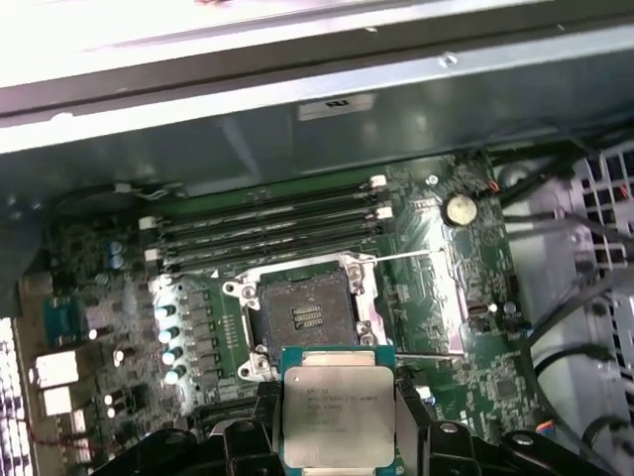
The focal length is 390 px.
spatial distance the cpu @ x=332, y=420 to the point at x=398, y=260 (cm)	14
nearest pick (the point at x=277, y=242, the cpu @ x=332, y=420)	cpu @ x=332, y=420
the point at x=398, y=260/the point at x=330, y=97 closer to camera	point at x=330, y=97
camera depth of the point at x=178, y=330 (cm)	26
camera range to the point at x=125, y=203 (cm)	25
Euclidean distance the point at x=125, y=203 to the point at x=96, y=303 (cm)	7
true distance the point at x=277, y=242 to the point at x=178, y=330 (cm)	9
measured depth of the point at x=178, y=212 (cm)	26
